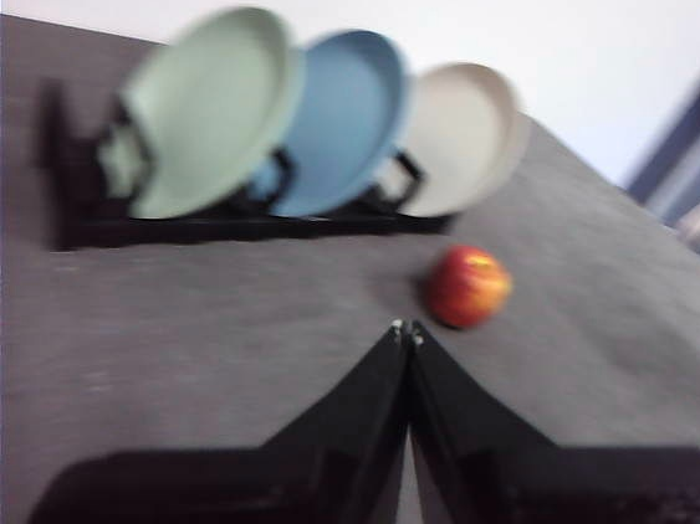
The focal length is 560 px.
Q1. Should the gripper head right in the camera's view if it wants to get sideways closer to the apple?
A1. Yes.

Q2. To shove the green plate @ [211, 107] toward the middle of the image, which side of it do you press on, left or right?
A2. Left.

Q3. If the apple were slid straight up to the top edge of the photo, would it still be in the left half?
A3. No.

